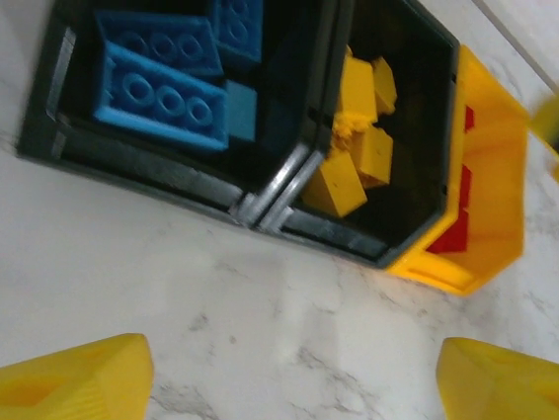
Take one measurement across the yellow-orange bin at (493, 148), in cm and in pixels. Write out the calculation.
True size ≈ 18.2 cm
Edge pixels: (444, 289), (510, 94)
Size in the image = √((510 - 444)² + (289 - 94)²) = 206 px
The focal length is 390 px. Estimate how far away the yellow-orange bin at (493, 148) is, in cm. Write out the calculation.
Distance from the camera = focal length · true size / size in the image = 390 · 18.2 / 206 = 34.5 cm
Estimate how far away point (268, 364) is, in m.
0.264
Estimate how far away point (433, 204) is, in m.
0.268
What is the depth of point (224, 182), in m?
0.206
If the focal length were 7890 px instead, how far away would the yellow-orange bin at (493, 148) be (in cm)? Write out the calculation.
Distance from the camera = focal length · true size / size in the image = 7890 · 18.2 / 206 = 697.1 cm
